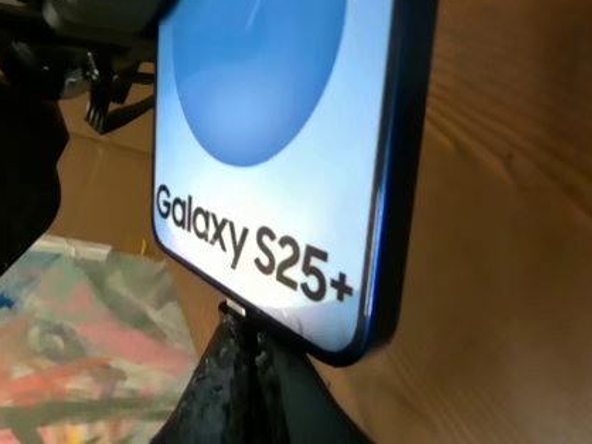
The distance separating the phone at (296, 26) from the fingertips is 6.5 cm.
